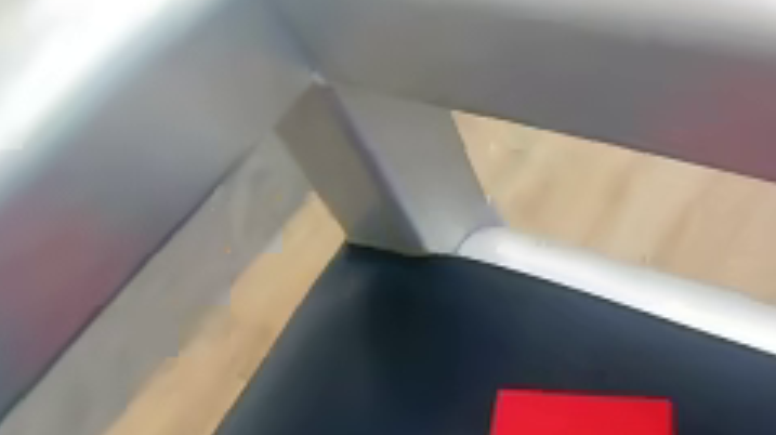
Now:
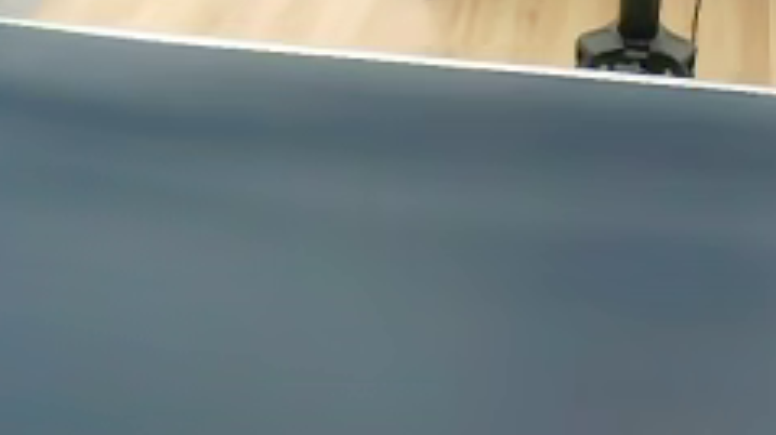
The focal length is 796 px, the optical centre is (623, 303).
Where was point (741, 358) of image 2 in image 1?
out of view
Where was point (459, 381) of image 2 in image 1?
out of view
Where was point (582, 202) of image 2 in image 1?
out of view
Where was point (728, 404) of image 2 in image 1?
out of view
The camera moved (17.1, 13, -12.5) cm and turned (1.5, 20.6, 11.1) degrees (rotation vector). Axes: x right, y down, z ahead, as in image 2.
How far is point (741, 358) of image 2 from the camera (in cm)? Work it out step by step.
Same point in image 1: out of view, so can't triangulate
Estimated depth ≈ 27.4 cm
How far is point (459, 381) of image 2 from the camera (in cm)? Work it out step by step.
Same point in image 1: out of view, so can't triangulate
Estimated depth ≈ 26.5 cm
